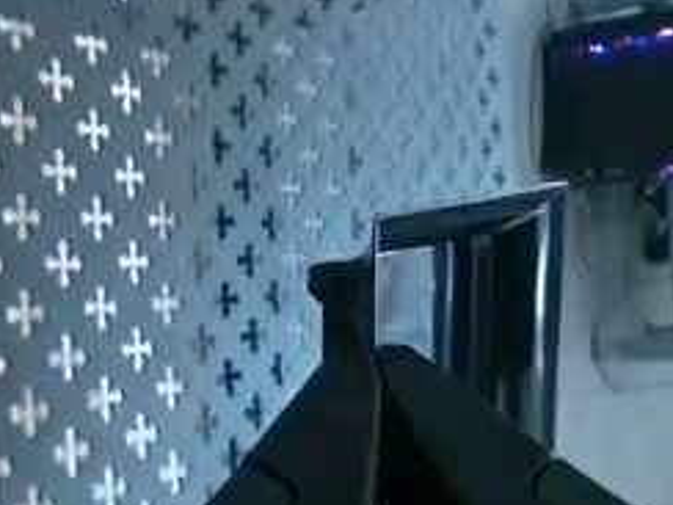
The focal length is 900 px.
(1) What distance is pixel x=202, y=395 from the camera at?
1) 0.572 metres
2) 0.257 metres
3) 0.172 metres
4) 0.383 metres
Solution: 3) 0.172 metres
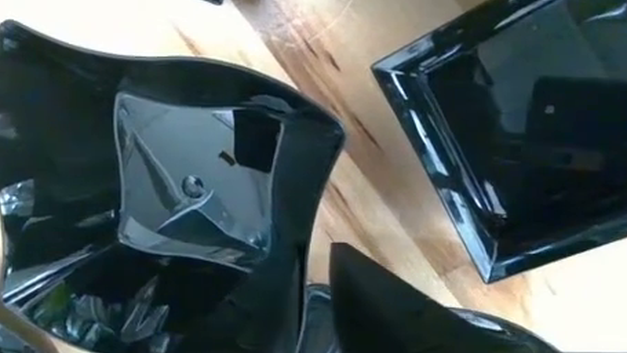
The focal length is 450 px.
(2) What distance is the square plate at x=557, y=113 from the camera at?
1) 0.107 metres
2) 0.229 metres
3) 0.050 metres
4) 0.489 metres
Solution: 1) 0.107 metres
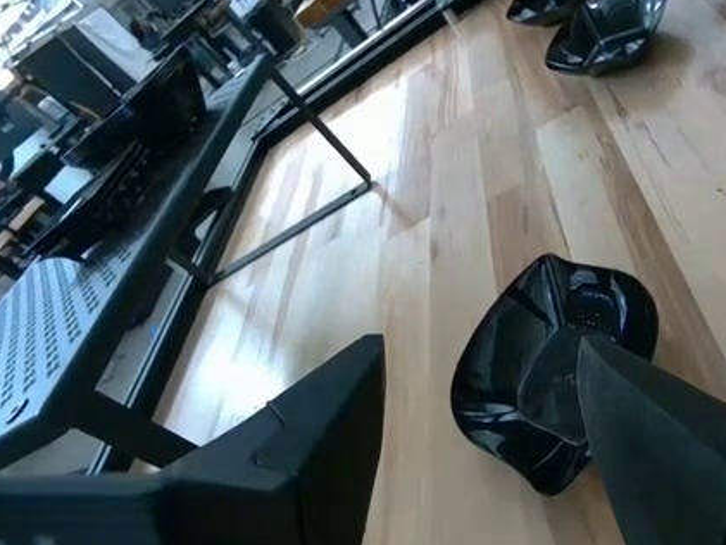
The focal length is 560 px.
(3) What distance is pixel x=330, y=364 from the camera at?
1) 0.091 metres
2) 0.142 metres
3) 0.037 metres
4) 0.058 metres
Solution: 1) 0.091 metres
